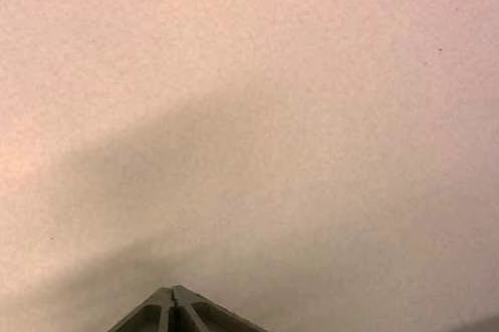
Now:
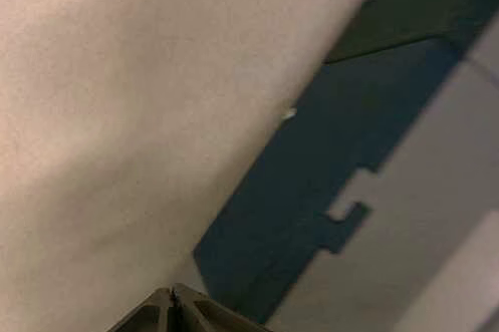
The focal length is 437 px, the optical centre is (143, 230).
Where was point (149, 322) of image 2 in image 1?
on the gripper
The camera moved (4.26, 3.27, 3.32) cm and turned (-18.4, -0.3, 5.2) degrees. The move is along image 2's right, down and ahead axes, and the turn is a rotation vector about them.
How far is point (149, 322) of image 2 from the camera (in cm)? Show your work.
Match in image 1: it moves with the camera, so can't triangulate
Depth ≈ 10.8 cm
